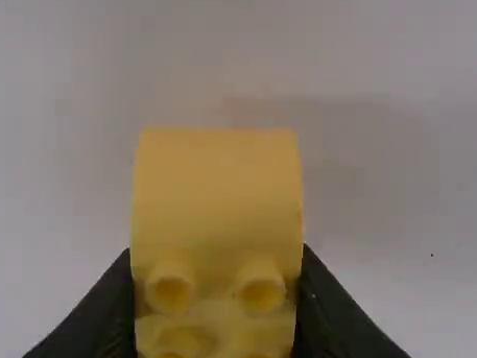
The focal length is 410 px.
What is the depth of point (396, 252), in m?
0.127
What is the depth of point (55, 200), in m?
0.117
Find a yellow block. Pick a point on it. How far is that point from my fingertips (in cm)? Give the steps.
Where the fingertips would meet: pixel (216, 267), depth ≈ 9.5 cm
Yellow block: pixel (218, 215), depth ≈ 7.3 cm
Forward = object depth - fingertip depth = 7.3 - 9.5 = -2.2 cm
Right of the fingertips ≈ 0.0 cm
Down from the fingertips ≈ -1.7 cm
Total distance = √(forward² + right² + down²) = √((-2.2)² + 0.0² + (-1.7)²) = 2.8 cm
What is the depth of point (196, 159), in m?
0.078
